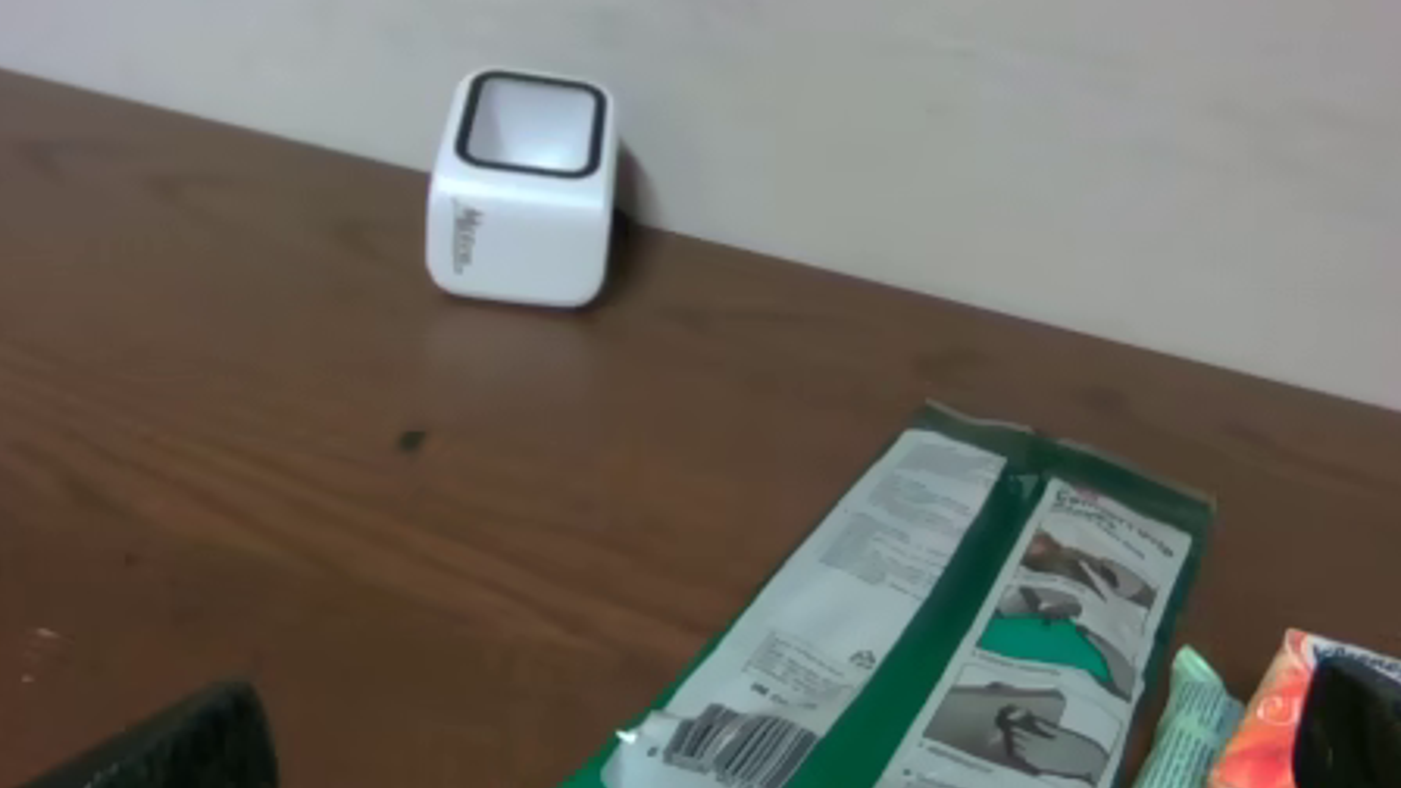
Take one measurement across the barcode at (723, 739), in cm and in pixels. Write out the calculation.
True size: about 3.7 cm
Endpoints: (679, 722), (795, 768)
Size in the image = sqrt((795 - 679)^2 + (768 - 722)^2) = 125 px
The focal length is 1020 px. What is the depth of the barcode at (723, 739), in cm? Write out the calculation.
Depth = focal length * true size / size in the image = 1020 * 3.7 / 125 = 30.2 cm
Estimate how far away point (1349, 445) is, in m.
0.547
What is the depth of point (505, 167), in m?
0.499
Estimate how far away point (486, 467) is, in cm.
39.9
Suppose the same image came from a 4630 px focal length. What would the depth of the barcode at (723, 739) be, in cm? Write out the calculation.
Depth = focal length * true size / size in the image = 4630 * 3.7 / 125 = 137.0 cm
